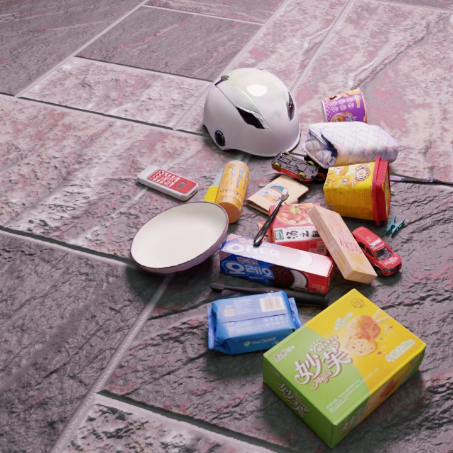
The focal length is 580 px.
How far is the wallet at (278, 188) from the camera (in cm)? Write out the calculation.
Endpoints: (246, 200), (308, 187)
Real size ≈ 13.4 cm
Size in the image = sqrt((308 - 246)^2 + (200 - 187)^2) = 63 px
Depth = focal length * real size / size in the image = 580 * 13.4 / 63 = 123.4 cm
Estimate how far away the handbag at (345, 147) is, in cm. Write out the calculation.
Endpoints: (303, 147), (397, 143)
Real size ≈ 21.1 cm
Size in the image = sqrt((397 - 303)^2 + (147 - 143)^2) = 94 px
Depth = focal length * real size / size in the image = 580 * 21.1 / 94 = 130.2 cm
